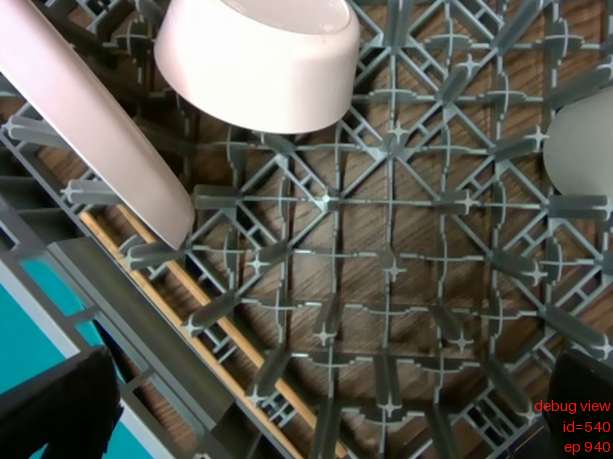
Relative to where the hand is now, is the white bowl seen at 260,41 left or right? left
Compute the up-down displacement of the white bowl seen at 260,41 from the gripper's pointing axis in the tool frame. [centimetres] 5.3 centimetres up
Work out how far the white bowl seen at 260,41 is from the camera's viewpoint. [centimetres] 21.5 centimetres
